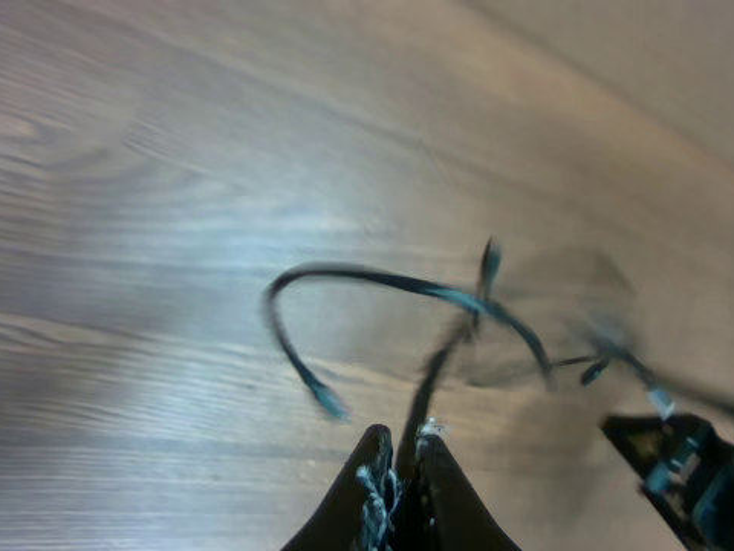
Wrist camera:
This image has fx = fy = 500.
From the camera's viewpoint, the closer of the point at (213, 69) and the point at (491, 140) is the point at (213, 69).
From the lens, the point at (118, 146) is about 36 cm away.
The point at (129, 143) is at a depth of 36 cm.
The point at (714, 63) lies at roughly 50 cm from the camera.
Seen from the camera, of the point at (560, 95) and the point at (323, 332) the further one is the point at (560, 95).
distance from the point at (129, 143) to the point at (560, 95) is roughly 44 cm
